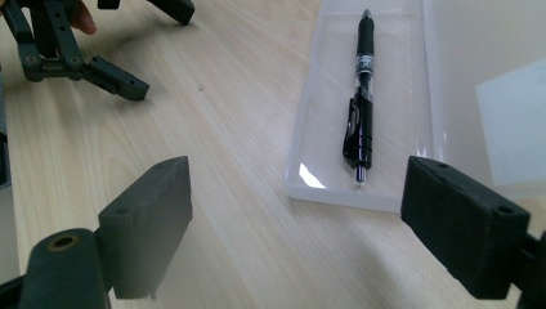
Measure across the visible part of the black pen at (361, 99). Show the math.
Real size ≈ 1.3 cm
Edges: (350, 99), (372, 100)
Apparent size = √((372 - 350)² + (100 - 99)²) = 22 px
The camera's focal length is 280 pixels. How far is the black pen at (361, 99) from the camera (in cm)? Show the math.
Distance from the camera = focal length · real size / apparent size = 280 · 1.3 / 22 = 16.5 cm
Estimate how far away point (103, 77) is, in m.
0.20
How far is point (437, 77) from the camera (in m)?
0.18
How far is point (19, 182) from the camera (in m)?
0.20
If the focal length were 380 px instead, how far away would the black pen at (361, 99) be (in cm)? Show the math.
Distance from the camera = focal length · real size / apparent size = 380 · 1.3 / 22 = 22.5 cm
